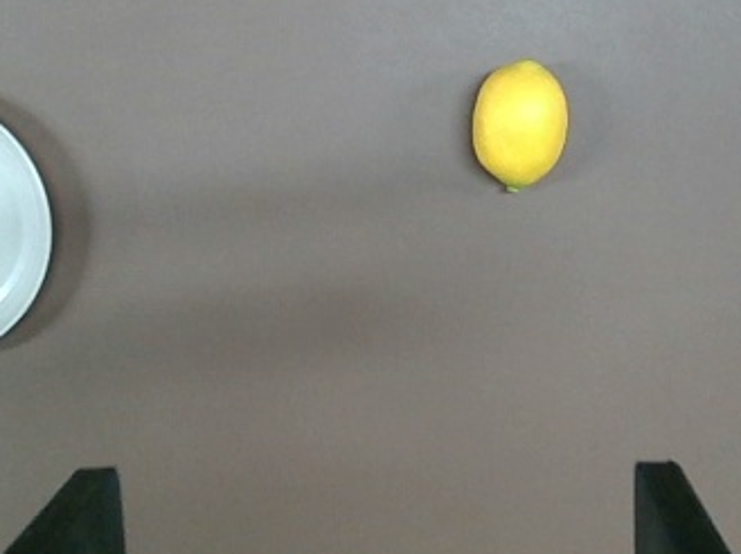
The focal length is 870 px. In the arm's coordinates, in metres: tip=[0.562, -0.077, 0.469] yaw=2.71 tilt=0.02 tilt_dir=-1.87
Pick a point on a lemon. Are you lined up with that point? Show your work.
Lemon: at (519, 115)
Going straight down, the gripper lands at: (418, 179)
Offset right in the image: about 0.068 m
Offset up in the image: about 0.049 m
Image right, in the arm's axes = (cos(yaw), sin(yaw)) = (cos(2.71), sin(2.71)) = (-0.908, 0.418)
Image up, in the arm's axes = (-sin(yaw), cos(yaw)) = (-0.418, -0.908)
Move = offset right * image right + offset up * image up = 0.068 * (-0.908, 0.418) + 0.049 * (-0.418, -0.908) = (-0.082, -0.016) m
Goal = tip + move = (0.562, -0.077) + (-0.082, -0.016) = (0.480, -0.093) m
Distance to move = sqrt((-0.082)^2 + (-0.016)^2) = 0.084 m
Lined up (within 0.02 m)? 0.084 >= 0.02, so no
